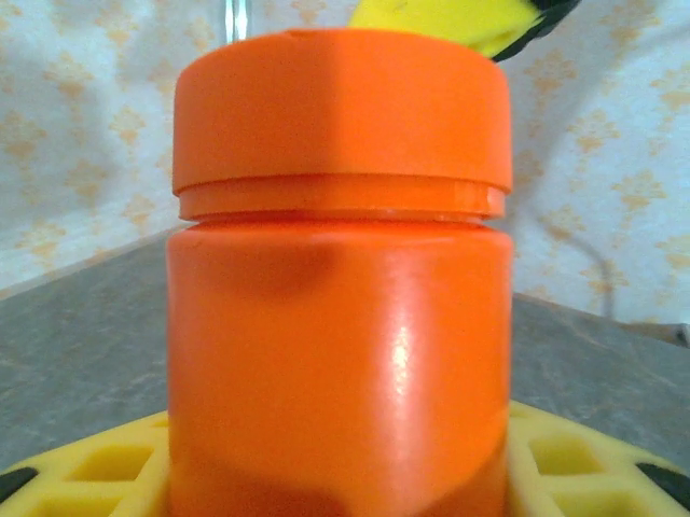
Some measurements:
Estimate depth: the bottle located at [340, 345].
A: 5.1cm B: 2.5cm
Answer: A
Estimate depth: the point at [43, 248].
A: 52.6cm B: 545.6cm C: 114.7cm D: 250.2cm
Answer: A
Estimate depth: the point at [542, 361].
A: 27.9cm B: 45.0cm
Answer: B
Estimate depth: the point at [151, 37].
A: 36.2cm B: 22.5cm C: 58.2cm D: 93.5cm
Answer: C
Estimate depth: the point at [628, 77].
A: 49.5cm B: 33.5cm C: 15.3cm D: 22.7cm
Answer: A
